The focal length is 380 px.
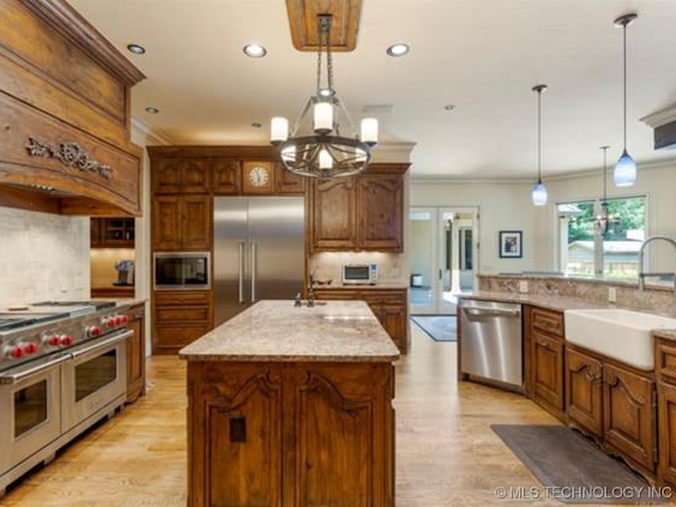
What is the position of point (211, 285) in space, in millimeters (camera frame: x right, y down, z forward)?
(-1674, 427, 4950)

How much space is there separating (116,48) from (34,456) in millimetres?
2828

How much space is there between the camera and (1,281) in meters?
2.64

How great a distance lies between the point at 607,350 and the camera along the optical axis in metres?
2.49

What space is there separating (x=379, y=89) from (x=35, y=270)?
3354 mm

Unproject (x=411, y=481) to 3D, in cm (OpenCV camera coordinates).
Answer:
(44, 137, 229)

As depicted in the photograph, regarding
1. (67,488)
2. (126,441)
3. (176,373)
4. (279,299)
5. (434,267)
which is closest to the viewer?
(67,488)

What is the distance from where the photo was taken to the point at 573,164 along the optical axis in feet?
22.5

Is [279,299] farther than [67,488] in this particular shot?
Yes

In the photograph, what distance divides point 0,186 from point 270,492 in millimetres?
2699

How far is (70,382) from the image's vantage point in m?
2.47

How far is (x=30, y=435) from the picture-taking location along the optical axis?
7.13 ft

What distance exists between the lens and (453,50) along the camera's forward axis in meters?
2.91

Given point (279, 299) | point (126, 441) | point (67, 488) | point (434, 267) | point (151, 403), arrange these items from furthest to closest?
point (434, 267), point (279, 299), point (151, 403), point (126, 441), point (67, 488)

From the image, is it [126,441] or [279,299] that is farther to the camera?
[279,299]

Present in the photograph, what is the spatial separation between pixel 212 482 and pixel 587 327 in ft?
8.41

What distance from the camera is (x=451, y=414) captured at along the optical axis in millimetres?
3243

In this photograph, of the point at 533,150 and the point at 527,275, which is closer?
the point at 527,275

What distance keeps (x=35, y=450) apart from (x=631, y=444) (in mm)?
3579

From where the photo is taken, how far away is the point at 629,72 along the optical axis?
10.9 ft

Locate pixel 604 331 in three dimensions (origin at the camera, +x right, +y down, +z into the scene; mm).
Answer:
(1737, 509, 2516)

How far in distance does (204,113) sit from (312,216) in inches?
72.3

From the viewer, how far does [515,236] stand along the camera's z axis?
806 cm
